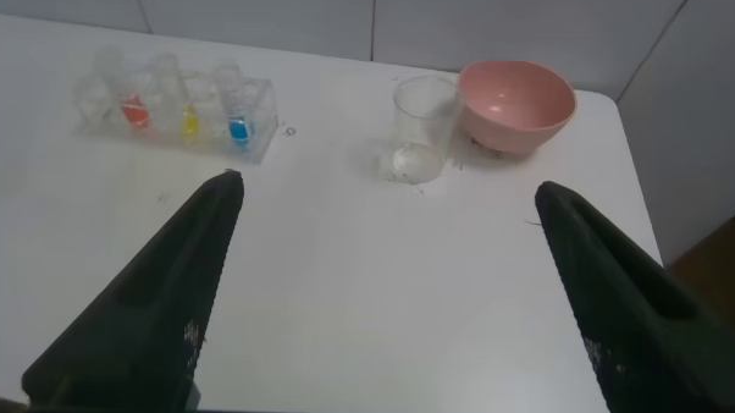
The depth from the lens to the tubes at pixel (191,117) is 49.6 cm.
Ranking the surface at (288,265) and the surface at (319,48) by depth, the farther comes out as the surface at (319,48).
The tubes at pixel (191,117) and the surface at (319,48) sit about 26.2 cm from each other.
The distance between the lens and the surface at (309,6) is 60.3 cm.
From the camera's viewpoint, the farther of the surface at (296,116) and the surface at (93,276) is the surface at (296,116).
